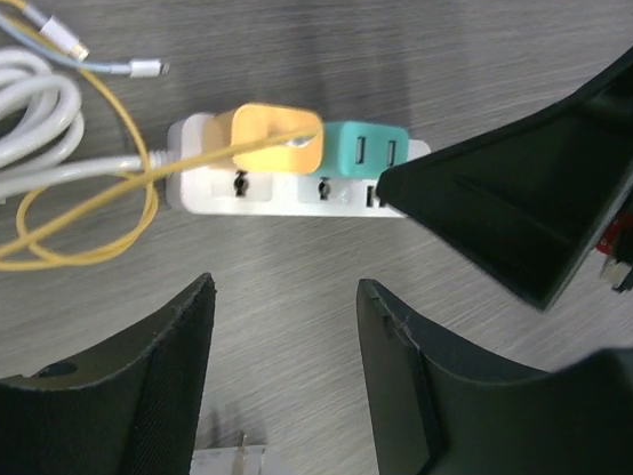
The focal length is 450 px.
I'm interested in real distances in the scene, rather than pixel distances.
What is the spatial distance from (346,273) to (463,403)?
0.789 feet

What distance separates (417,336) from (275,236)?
185 millimetres

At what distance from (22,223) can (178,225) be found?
7.8 centimetres

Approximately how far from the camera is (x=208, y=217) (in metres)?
0.251

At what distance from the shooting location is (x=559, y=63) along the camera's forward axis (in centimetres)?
38.5

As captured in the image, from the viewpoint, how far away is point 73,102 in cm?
18.2

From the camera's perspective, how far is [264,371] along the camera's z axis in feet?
0.921

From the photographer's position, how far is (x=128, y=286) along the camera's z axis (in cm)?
23.4

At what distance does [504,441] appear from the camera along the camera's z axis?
0.056m

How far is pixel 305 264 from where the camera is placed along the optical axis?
286mm

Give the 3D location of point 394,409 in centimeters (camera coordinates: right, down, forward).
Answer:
(1.7, 3.8, 10.0)

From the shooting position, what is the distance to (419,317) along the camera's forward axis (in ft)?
0.356

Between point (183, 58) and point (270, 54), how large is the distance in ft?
0.167

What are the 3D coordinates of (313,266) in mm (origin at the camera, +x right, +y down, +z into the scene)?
(-2, 19, 289)

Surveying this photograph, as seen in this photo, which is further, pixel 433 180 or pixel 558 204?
pixel 433 180

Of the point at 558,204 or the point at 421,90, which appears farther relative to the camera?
the point at 421,90

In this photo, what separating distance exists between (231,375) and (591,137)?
0.724ft

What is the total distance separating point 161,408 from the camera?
0.086 meters

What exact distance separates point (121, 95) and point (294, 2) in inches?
4.54

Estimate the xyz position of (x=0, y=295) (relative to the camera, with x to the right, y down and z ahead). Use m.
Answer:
(-0.150, 0.027, 0.206)

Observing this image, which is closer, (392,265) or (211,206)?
(211,206)

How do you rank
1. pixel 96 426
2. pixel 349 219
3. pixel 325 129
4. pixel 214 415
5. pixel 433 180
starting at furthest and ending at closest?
1. pixel 349 219
2. pixel 214 415
3. pixel 325 129
4. pixel 433 180
5. pixel 96 426

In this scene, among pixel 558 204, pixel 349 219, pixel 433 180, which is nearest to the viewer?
pixel 558 204
